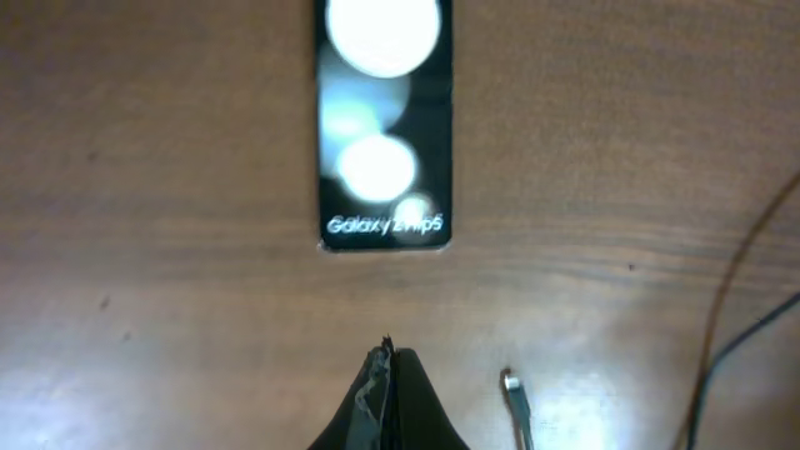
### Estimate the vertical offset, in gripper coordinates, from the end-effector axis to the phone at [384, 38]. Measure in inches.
up 2.6 in

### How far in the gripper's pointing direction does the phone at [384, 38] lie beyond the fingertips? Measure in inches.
6.3 in

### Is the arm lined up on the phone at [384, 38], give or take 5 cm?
no

